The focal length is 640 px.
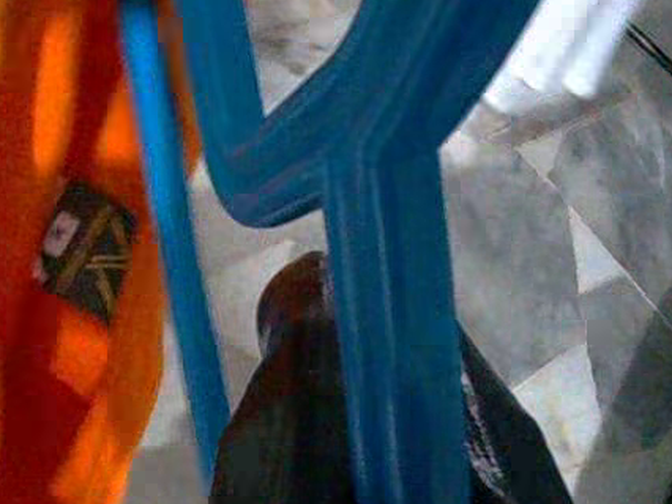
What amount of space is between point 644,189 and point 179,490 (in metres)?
0.848

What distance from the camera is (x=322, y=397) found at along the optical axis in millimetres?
64

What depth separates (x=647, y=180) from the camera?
3.494ft

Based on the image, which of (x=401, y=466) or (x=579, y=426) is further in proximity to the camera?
(x=579, y=426)

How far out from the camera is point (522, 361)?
87.7cm

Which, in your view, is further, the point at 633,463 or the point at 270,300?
the point at 633,463

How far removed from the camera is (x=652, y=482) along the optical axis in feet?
2.900

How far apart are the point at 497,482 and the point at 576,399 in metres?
0.902

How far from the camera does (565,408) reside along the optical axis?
2.872 ft

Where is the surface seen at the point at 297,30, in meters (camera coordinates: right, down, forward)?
(-0.056, -0.319, 0.925)

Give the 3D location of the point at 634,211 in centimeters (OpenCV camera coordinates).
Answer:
(47.4, -6.3, 103.2)

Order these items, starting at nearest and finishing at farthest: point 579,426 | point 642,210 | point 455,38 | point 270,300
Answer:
point 455,38 → point 270,300 → point 579,426 → point 642,210

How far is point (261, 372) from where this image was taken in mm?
71

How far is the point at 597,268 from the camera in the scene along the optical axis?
0.969 m

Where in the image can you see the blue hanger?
[341, 207]

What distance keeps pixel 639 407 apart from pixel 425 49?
0.986 m

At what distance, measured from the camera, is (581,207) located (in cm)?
99.8

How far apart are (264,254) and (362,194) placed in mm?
742
